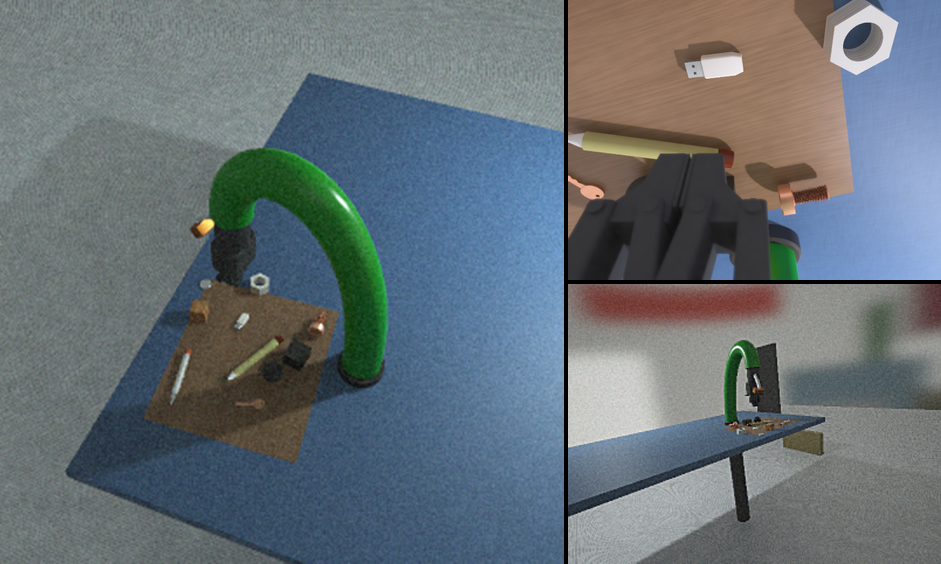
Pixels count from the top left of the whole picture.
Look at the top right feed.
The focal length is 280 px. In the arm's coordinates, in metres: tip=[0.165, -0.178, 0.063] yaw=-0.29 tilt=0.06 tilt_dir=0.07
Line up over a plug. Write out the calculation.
Plug: at (714, 65)
Where the gripper would land: (715, 45)
Error right in the image ≈ -0.001 m
Error up in the image ≈ -0.012 m
Image right, in the arm's axes = (cos(yaw), sin(yaw)) = (cos(-0.29), sin(-0.29)) = (0.958, -0.286)
Image up, in the arm's axes = (-sin(yaw), cos(yaw)) = (0.286, 0.958)
Move = error right × image right + error up × image up = -0.001 × (0.958, -0.286) + (-0.012) × (0.286, 0.958) = (-0.004, -0.011) m
New position = tip + move = (0.165, -0.178) + (-0.004, -0.011) = (0.161, -0.189) m
Distance to move = √((-0.004)² + (-0.011)²) = 0.012 m
Already lined up (within 0.02 m)? 0.012 < 0.02, so yes
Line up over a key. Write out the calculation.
Key: at (588, 188)
Where the gripper would land: (715, 45)
Error right in the image ≈ -0.138 m
Error up in the image ≈ -0.138 m
Image right, in the arm's axes = (cos(yaw), sin(yaw)) = (cos(-0.29), sin(-0.29)) = (0.958, -0.286)
Image up, in the arm's axes = (-sin(yaw), cos(yaw)) = (0.286, 0.958)
Move = error right × image right + error up × image up = -0.138 × (0.958, -0.286) + (-0.138) × (0.286, 0.958) = (-0.172, -0.093) m
New position = tip + move = (0.165, -0.178) + (-0.172, -0.093) = (-0.007, -0.271) m
Distance to move = √((-0.172)² + (-0.093)²) = 0.196 m
Already lined up (within 0.02 m)? 0.196 ≥ 0.02, so no
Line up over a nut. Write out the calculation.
Nut: at (872, 45)
Where the gripper would land: (715, 45)
Error right in the image ≈ 0.106 m
Error up in the image ≈ 0.001 m
Image right, in the arm's axes = (cos(yaw), sin(yaw)) = (cos(-0.29), sin(-0.29)) = (0.958, -0.286)
Image up, in the arm's axes = (-sin(yaw), cos(yaw)) = (0.286, 0.958)
Move = error right × image right + error up × image up = 0.106 × (0.958, -0.286) + 0.001 × (0.286, 0.958) = (0.102, -0.029) m
New position = tip + move = (0.165, -0.178) + (0.102, -0.029) = (0.267, -0.207) m
Distance to move = √(0.102² + (-0.029)²) = 0.106 m
Already lined up (within 0.02 m)? 0.106 ≥ 0.02, so no
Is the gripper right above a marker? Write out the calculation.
Marker: at (640, 146)
Where the gripper would land: (715, 45)
Error right in the image ≈ -0.069 m
Error up in the image ≈ -0.078 m
Image right, in the arm's axes = (cos(yaw), sin(yaw)) = (cos(-0.29), sin(-0.29)) = (0.958, -0.286)
Image up, in the arm's axes = (-sin(yaw), cos(yaw)) = (0.286, 0.958)
Move = error right × image right + error up × image up = -0.069 × (0.958, -0.286) + (-0.078) × (0.286, 0.958) = (-0.088, -0.055) m
New position = tip + move = (0.165, -0.178) + (-0.088, -0.055) = (0.077, -0.233) m
Distance to move = √((-0.088)² + (-0.055)²) = 0.104 m
Lined up (within 0.02 m)? 0.104 ≥ 0.02, so no
